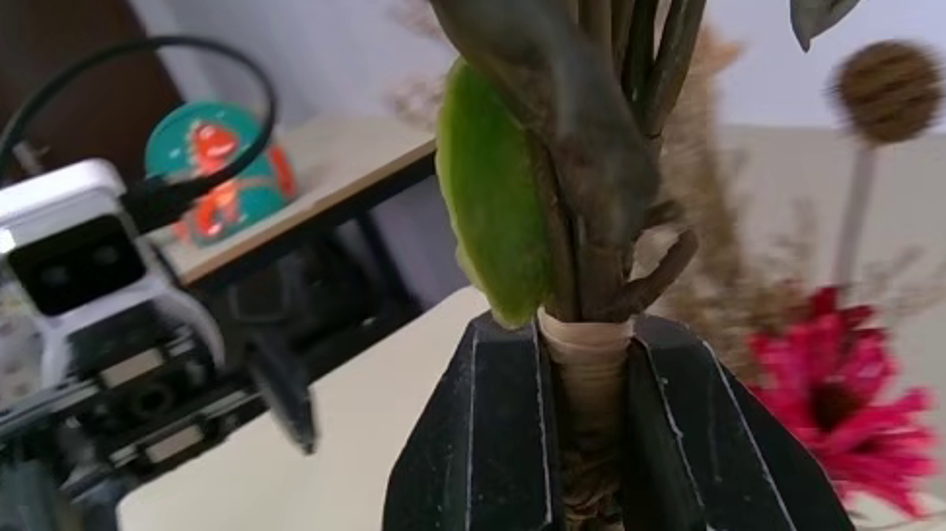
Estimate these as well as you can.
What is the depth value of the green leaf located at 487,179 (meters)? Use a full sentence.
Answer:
In this image, the depth of the green leaf located at 487,179 is roughly 0.074 m.
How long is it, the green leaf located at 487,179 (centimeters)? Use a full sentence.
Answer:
Physically, the green leaf located at 487,179 is about 2.7 cm in length.
